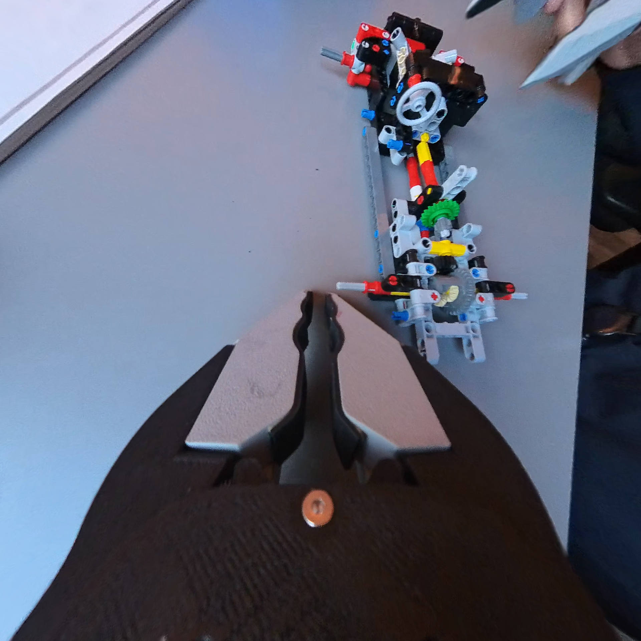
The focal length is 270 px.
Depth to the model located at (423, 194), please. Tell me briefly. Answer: 16.4 cm, roughly.
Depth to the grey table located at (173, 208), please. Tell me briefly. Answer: 14.5 cm, roughly.
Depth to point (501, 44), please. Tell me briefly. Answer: 28.3 cm, roughly.
